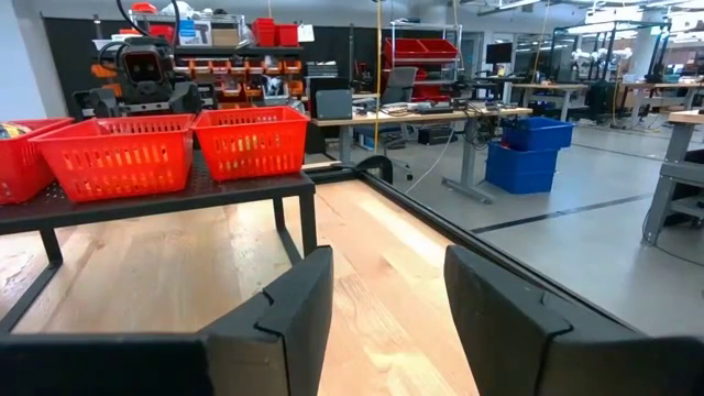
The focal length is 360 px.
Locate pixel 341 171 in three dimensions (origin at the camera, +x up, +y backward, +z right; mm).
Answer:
(67, -818, -28)

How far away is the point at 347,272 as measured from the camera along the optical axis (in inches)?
17.40

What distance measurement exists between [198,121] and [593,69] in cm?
616.8

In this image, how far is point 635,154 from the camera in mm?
4256

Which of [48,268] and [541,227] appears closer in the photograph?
[48,268]

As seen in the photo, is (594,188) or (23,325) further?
(594,188)

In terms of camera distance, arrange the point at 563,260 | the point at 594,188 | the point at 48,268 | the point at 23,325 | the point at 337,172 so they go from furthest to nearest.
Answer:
the point at 594,188, the point at 563,260, the point at 337,172, the point at 48,268, the point at 23,325

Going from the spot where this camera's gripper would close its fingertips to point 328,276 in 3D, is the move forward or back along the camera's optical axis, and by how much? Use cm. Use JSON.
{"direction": "back", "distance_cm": 2.1}

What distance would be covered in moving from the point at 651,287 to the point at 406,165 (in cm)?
245.5

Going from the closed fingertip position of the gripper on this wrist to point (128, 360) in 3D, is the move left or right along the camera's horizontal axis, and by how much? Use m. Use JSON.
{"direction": "left", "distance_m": 0.033}

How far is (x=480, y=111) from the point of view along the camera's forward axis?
2.739m

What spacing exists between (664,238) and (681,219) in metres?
0.263

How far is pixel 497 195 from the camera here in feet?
10.418

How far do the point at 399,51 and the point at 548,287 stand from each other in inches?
187.20

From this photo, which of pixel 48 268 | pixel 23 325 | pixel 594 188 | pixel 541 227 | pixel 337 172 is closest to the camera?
pixel 23 325

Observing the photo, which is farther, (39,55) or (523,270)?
(39,55)

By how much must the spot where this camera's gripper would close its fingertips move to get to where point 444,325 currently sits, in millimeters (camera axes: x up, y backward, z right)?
(-104, -237, 79)

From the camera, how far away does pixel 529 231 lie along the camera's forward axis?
97.02 inches

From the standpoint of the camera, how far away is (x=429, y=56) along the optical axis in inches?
186.84

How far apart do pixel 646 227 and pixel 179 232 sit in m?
2.768

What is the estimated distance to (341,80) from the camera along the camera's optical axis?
2.378 metres

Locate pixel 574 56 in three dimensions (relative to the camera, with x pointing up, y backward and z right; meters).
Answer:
(2.065, -5.031, 3.186)

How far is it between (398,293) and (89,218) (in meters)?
0.303

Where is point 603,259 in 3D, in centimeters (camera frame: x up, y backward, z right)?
(-35.2, -207.8, 148.5)

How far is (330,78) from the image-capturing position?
2353mm

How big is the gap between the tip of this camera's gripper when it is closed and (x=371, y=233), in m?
0.439

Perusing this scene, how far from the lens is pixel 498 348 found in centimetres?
7.3
